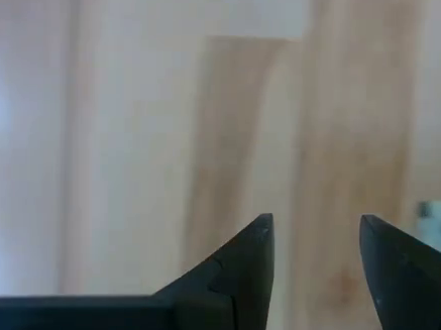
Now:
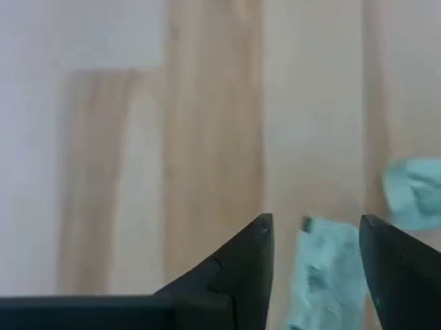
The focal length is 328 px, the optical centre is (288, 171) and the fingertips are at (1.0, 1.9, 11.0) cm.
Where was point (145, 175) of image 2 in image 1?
[277, 152]
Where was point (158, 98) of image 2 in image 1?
[297, 73]
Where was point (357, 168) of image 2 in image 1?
out of view
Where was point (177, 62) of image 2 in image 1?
[321, 34]
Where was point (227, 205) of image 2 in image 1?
[362, 191]
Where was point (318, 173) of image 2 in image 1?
out of view
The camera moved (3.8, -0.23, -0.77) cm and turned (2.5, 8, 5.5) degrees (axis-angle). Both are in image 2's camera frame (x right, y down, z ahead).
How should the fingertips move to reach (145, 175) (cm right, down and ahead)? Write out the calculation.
Same point in image 1: (277, 152)
Lens distortion: small
Corrected for the turn = (277, 152) rotated by (-2.5, -8, -5.5) degrees = (230, 170)
Disparity in x = 230 - 145 = 85 px
Pixels from centre = 230 - 288 = -58 px
Depth = (focal length × move right - pixels from centre × move ahead) / disparity = (328 × 3.8 - (-58) × (-0.77)) / 85 = (1246.4 - 44.66) / 85 = 1201.74 / 85 = 14.1 cm
Right of the camera = (x - centre x) × depth / focal length = (145 - 288) × 14.1 / 328 = -6.1 cm
Down from the camera = (y - centre y) × depth / focal length = (175 - 171) × 14.1 / 328 = 0.2 cm
From the fingertips = (right, down, depth) - fingertips = (-6.1, 0.2, 14.1) - (1.0, 1.9, 11.0) = (-7.1, -1.7, 3.1) cm
Would closing now pinch that exact spot? no
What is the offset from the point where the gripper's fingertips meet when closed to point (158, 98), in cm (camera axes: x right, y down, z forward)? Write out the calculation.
Same point in image 1: (297, 73)
Lens distortion: small
Corrected for the turn = (297, 73) rotated by (-2.5, -8, -5.5) degrees = (243, 89)
Disparity in x = 243 - 158 = 85 px
Pixels from centre = 243 - 288 = -45 px
Depth = (focal length × move right - pixels from centre × move ahead) / disparity = (328 × 3.8 - (-45) × (-0.77)) / 85 = (1246.4 - 34.65) / 85 = 1211.75 / 85 = 14.3 cm
Right of the camera = (x - centre x) × depth / focal length = (158 - 288) × 14.3 / 328 = -5.7 cm
Down from the camera = (y - centre y) × depth / focal length = (98 - 171) × 14.3 / 328 = -3.2 cm
From the fingertips = (right, down, depth) - fingertips = (-5.7, -3.2, 14.3) - (1.0, 1.9, 11.0) = (-6.7, -5.1, 3.3) cm
Would closing now pinch that exact spot? no
